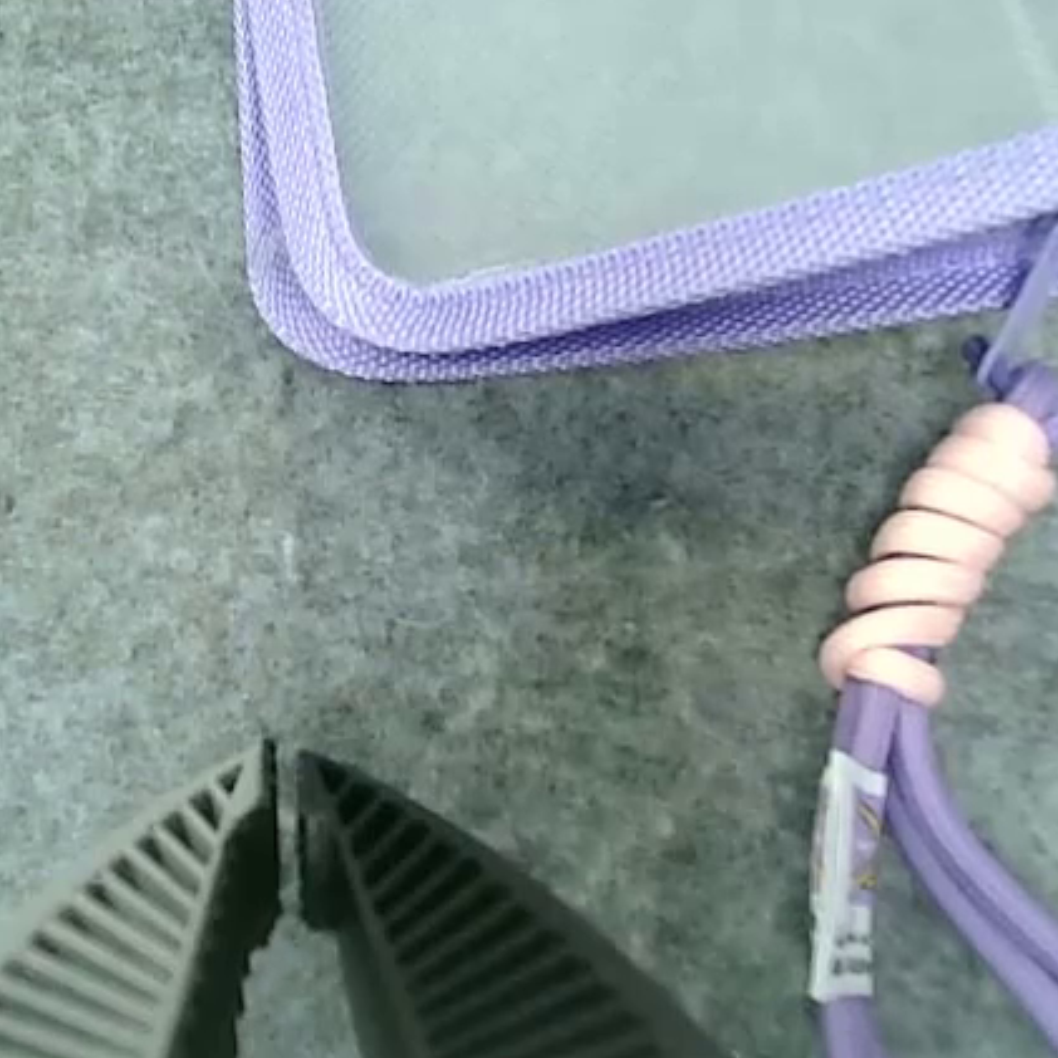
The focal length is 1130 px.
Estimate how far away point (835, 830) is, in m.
0.151
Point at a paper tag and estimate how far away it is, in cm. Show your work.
Pixel: (845, 838)
Opposite edges: (835, 997), (853, 759)
Size in pixels = sqrt((853 - 835)^2 + (997 - 759)^2) = 239 px
Physical size: about 3.1 cm
Depth = focal length * physical size / size in pixels = 1130 * 3.1 / 239 = 14.7 cm
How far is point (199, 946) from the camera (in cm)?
9.5
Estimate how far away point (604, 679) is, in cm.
15.9
